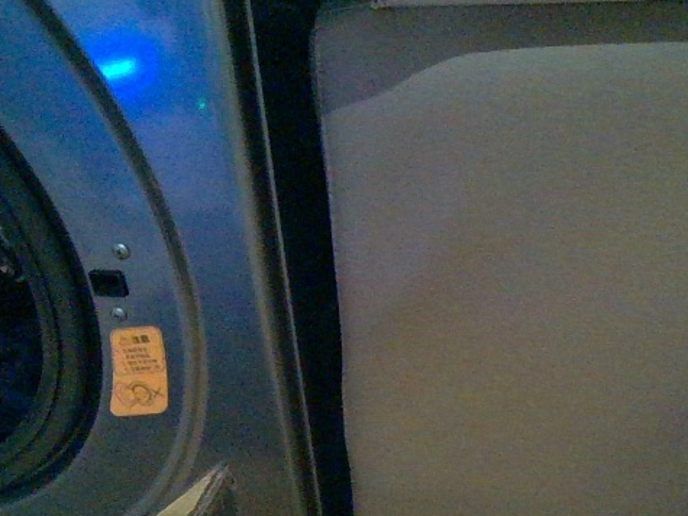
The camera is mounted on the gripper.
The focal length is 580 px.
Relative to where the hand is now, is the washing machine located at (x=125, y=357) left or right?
left
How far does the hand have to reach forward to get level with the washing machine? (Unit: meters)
0.198 meters
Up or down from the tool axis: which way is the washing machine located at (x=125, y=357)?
down
